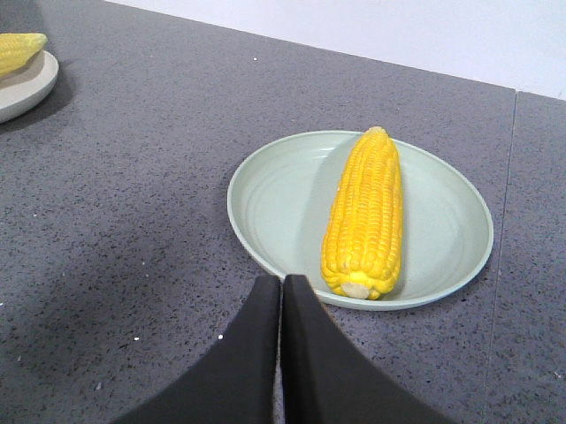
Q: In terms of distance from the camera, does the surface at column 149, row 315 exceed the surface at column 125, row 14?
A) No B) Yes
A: A
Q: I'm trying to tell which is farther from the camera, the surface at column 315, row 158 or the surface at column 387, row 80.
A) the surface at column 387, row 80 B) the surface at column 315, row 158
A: A
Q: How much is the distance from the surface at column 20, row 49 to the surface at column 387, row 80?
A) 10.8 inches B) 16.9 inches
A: B
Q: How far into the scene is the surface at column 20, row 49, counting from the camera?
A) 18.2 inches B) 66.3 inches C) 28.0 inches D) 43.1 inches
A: A
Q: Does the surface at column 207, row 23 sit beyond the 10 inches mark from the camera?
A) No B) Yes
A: B
